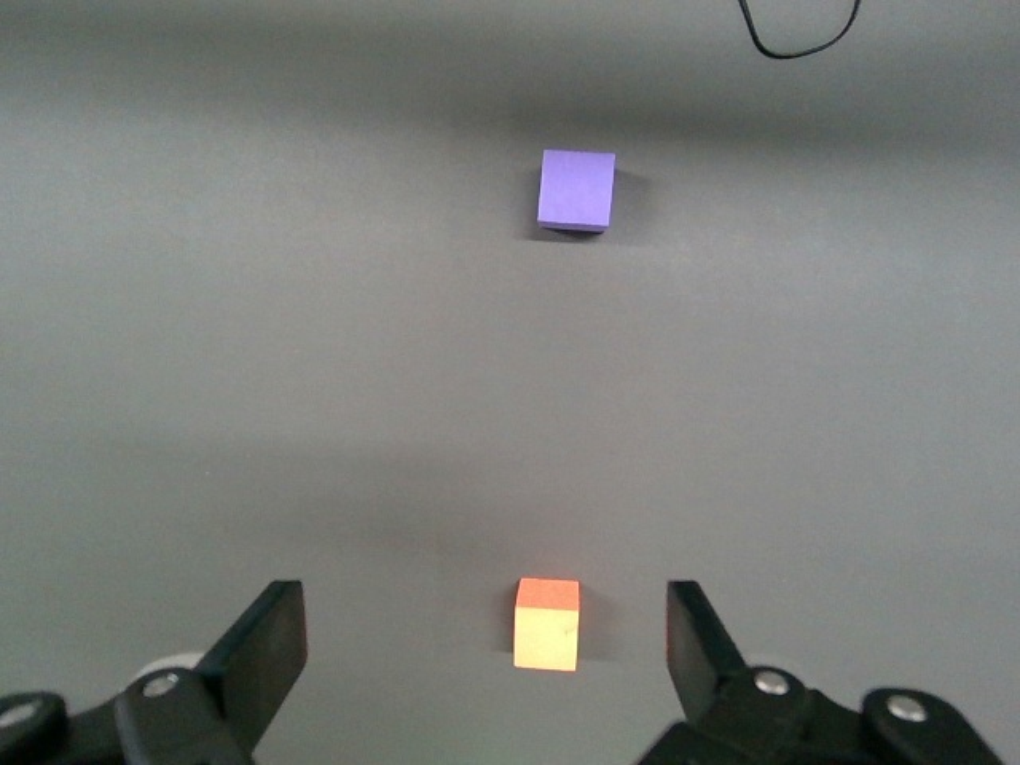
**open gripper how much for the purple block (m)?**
0.06

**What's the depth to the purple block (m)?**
0.52

